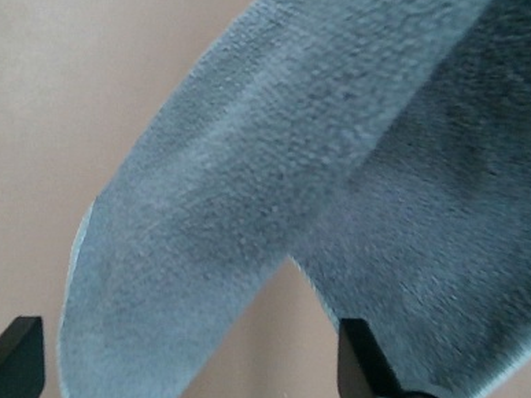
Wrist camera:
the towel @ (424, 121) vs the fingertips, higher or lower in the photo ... Higher.
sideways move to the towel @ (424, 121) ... Right: 3 inches.
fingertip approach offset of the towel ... 2 inches.
